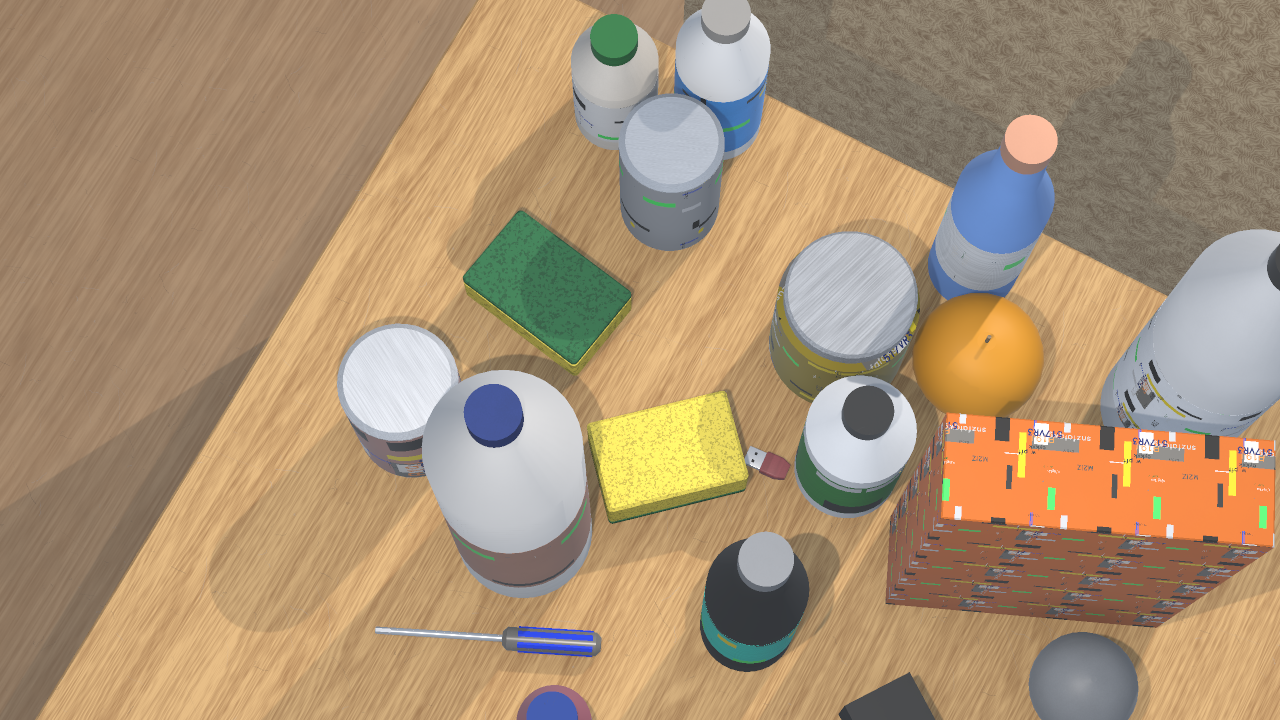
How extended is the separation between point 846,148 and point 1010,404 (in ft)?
0.727

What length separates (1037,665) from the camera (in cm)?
136.2

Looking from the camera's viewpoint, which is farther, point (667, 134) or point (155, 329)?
point (155, 329)

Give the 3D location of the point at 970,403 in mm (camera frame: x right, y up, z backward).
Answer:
(208, -27, -1392)

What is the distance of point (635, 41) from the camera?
1.386 meters

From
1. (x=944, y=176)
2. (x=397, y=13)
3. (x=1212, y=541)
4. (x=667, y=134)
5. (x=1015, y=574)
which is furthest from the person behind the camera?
(x=397, y=13)

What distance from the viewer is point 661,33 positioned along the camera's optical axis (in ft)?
8.124

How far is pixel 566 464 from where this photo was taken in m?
1.191

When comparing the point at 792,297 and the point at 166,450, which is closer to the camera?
the point at 792,297

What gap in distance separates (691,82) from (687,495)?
261 millimetres

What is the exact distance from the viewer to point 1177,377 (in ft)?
4.192

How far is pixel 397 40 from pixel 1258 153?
3.254 ft

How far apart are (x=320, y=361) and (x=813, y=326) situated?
33.7 centimetres

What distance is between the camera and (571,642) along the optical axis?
1.394m

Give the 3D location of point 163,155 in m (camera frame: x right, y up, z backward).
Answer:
(-0.525, 0.225, -2.437)

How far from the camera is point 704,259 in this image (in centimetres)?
147.9

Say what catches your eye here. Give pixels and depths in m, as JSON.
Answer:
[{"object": "bottle", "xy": [611, 77], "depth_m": 1.403}, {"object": "sponge", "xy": [547, 292], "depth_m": 1.437}]

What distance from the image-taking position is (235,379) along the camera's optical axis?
2368 millimetres
